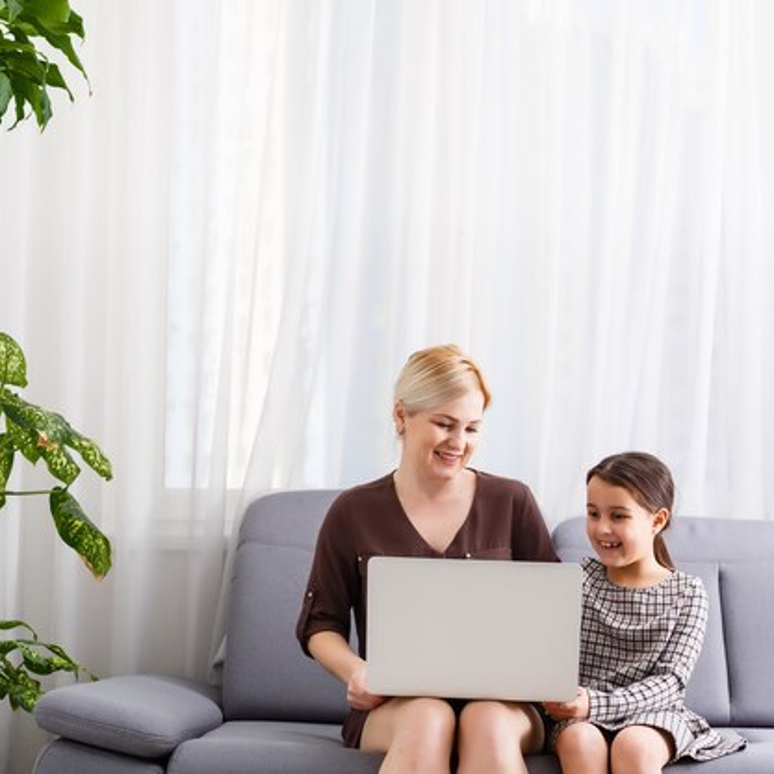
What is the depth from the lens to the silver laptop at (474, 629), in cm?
242.8
